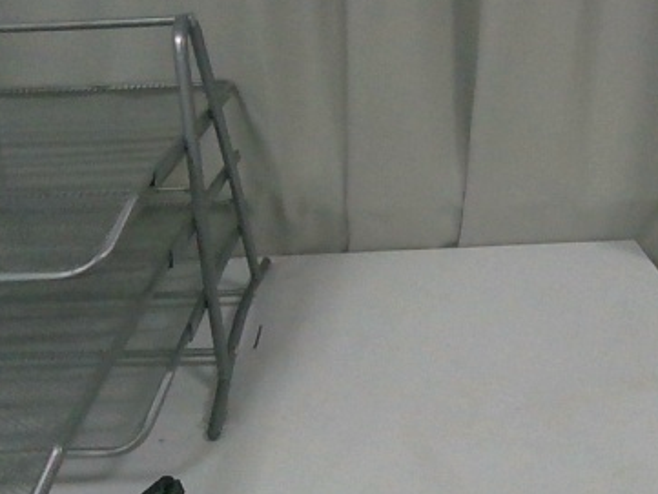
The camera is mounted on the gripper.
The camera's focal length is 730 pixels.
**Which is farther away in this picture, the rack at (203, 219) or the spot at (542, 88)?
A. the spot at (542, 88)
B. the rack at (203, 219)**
A

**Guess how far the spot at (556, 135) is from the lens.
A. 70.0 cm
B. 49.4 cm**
A

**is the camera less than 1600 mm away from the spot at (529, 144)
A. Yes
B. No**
A

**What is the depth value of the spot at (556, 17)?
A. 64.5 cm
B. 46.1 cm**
A

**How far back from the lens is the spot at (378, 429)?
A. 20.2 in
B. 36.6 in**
A

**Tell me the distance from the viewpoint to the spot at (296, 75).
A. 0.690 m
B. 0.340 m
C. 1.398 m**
A

